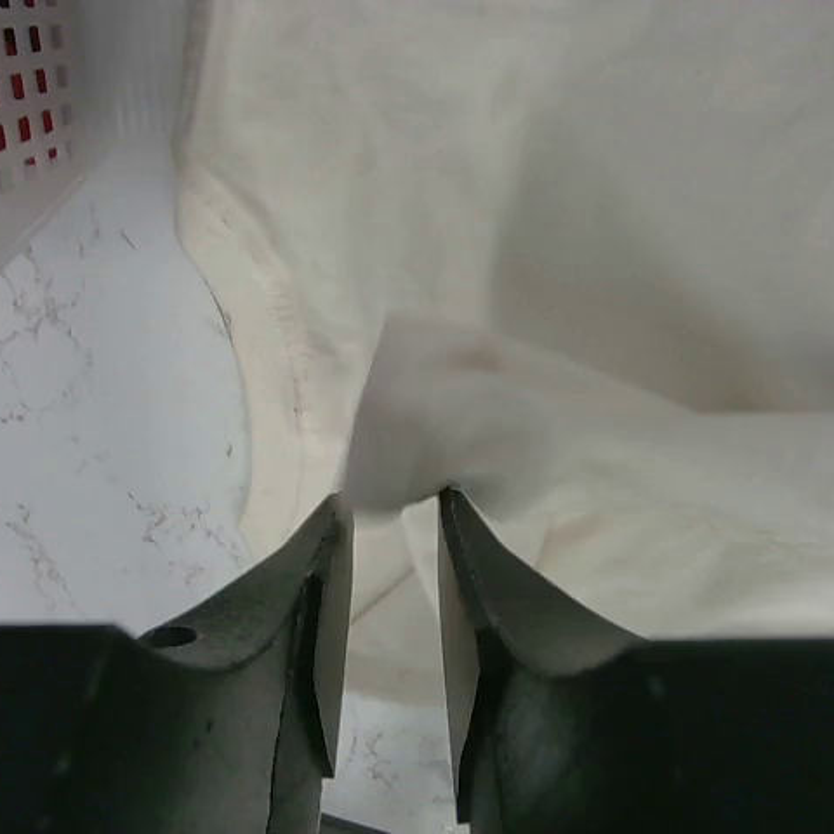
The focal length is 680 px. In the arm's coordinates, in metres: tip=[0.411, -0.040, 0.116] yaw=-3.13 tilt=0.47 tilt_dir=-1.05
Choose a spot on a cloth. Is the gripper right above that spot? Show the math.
Cloth: pixel (681, 200)
Going straight down, the gripper lands at: (403, 481)
Gap right in the picture ≈ 0.063 m
Gap up in the picture ≈ 0.050 m
Picture right, in the arm's axes = (cos(yaw), sin(yaw)) = (cos(-3.13), sin(-3.13)) = (-1.000, -0.012)
Picture up, in the arm's axes = (-sin(yaw), cos(yaw)) = (0.012, -1.000)
Move = gap right * picture right + gap up * picture up = 0.063 * (-1.000, -0.012) + 0.050 * (0.012, -1.000) = (-0.062, -0.051) m
Goal = tip + move = (0.411, -0.040) + (-0.062, -0.051) = (0.349, -0.091) m
Distance to move = sqrt((-0.062)^2 + (-0.051)^2) = 0.080 m
Lined up (within 0.02 m)? 0.080 >= 0.02, so no
